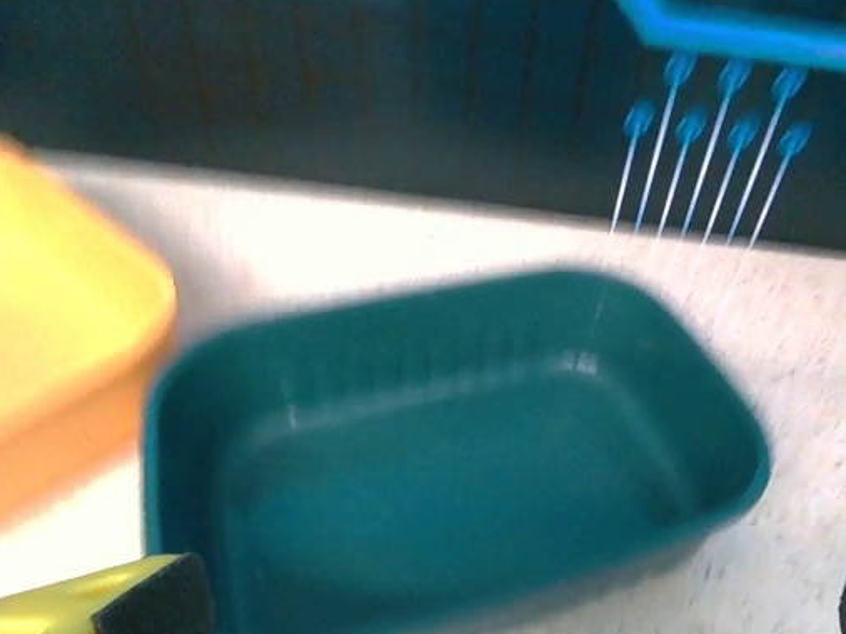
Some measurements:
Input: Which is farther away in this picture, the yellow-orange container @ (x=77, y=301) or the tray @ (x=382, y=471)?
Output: When the yellow-orange container @ (x=77, y=301) and the tray @ (x=382, y=471) are compared by camera distance, the farther is the yellow-orange container.
